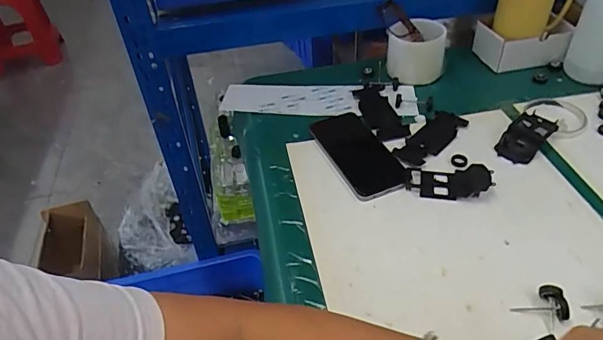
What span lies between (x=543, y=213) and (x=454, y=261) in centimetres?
13.0

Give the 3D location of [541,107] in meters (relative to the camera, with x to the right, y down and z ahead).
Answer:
(0.335, -0.087, 0.629)

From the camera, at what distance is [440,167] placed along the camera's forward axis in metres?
0.57

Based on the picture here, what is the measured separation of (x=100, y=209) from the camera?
1611 millimetres

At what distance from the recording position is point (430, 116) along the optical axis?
25.53 inches

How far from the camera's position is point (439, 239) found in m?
0.48

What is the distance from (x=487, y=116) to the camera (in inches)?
25.16

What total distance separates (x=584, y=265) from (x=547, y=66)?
1.305 ft

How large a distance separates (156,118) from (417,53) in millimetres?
455

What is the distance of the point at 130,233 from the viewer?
1.22 m

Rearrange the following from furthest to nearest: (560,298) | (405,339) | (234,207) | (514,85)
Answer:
(234,207)
(514,85)
(560,298)
(405,339)

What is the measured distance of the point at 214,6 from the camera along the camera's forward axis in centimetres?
67.8

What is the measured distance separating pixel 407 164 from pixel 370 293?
0.624 ft

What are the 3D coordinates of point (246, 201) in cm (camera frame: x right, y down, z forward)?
(-11.7, 6.7, 96.0)

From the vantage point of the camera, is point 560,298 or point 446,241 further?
point 446,241

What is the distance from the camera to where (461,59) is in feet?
2.46

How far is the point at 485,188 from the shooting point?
0.52 m

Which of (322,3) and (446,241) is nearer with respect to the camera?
(446,241)

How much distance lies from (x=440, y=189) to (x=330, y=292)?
0.632 feet

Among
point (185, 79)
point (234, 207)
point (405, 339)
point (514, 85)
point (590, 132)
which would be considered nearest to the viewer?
point (405, 339)

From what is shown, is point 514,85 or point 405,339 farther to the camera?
point 514,85

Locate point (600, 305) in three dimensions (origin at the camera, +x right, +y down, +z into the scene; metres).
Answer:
(0.273, 0.124, 0.412)

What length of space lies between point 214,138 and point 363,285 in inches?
28.56
